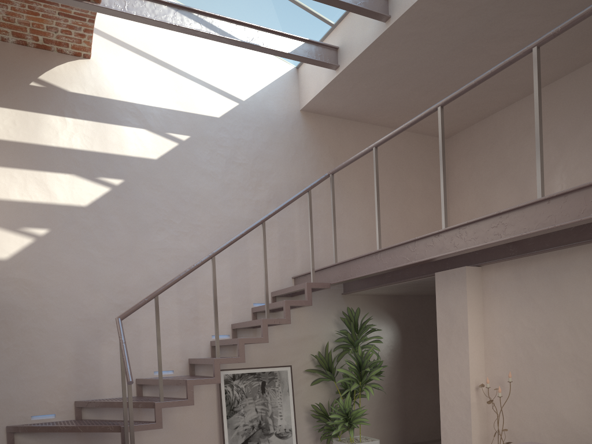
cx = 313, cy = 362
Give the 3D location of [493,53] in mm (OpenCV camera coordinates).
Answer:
(1813, -3113, 5287)

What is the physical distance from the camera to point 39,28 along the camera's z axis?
4.85 meters

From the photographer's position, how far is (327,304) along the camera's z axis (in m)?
6.56

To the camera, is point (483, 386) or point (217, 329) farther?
point (217, 329)

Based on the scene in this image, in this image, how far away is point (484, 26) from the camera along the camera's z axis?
482 centimetres

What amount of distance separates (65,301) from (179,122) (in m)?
2.29

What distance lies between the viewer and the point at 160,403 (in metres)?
4.70

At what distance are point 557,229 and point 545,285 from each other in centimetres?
97

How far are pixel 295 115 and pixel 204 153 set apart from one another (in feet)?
4.29

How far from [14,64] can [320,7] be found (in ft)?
9.94

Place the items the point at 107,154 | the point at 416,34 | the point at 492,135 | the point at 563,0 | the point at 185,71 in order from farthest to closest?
the point at 492,135, the point at 185,71, the point at 107,154, the point at 416,34, the point at 563,0

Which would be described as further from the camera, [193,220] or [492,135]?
[492,135]

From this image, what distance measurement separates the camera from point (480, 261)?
15.2ft

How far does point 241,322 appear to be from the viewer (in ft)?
18.6

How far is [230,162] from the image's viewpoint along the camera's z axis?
5959 millimetres

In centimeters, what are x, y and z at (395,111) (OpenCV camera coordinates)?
(102, -311, 652)

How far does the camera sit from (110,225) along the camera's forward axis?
5358mm

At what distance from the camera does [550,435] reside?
13.5 ft

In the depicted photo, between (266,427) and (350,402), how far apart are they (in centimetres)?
102

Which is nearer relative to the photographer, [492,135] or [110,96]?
[110,96]

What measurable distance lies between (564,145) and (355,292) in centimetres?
284

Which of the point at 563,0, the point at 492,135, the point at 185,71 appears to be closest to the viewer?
the point at 563,0

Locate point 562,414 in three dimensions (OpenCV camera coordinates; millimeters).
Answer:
(1897, 398, 4000)
